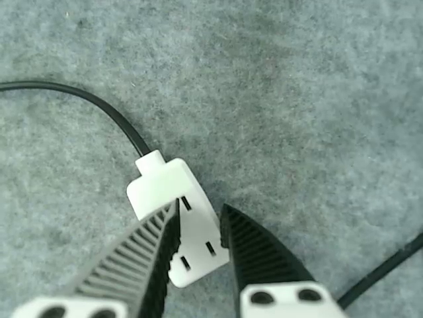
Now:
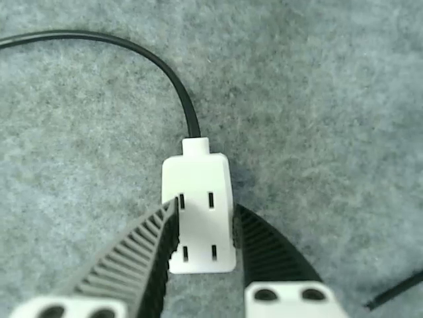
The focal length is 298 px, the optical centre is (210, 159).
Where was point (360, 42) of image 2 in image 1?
[286, 63]
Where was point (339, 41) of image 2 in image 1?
[264, 63]
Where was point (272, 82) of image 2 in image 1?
[199, 104]
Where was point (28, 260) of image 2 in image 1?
out of view
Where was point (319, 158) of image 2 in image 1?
[250, 179]
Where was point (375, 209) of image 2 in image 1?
[308, 227]
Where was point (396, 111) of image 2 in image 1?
[324, 130]
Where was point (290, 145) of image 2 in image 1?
[220, 166]
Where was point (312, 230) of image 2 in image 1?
hidden
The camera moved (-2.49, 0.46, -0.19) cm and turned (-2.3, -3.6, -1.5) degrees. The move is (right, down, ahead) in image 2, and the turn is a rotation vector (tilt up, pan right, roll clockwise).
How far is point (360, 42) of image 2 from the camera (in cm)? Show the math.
Match in image 1: (286, 63)
Lens distortion: small
Corrected for the turn = (286, 63) rotated by (2.3, 3.6, 1.5) degrees = (310, 50)
Parallax in x = 310 − 360 = -50 px
Pixels from centre = 310 − 210 = 100 px
Depth = (focal length × move right − pixels from centre × move ahead) / parallax = (298 × (-2.49) − 100 × (-0.19)) / (-50) = (-742.02 − (-19)) / (-50) = -723.02 / (-50) = 14.5 cm
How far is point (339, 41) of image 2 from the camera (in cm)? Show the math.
Match in image 1: (264, 63)
Lens distortion: small
Corrected for the turn = (264, 63) rotated by (2.3, 3.6, 1.5) degrees = (287, 50)
Parallax in x = 287 − 339 = -52 px
Pixels from centre = 287 − 210 = 77 px
Depth = (focal length × move right − pixels from centre × move ahead) / parallax = (298 × (-2.49) − 77 × (-0.19)) / (-52) = (-742.02 − (-14.63)) / (-52) = -727.39 / (-52) = 14.0 cm
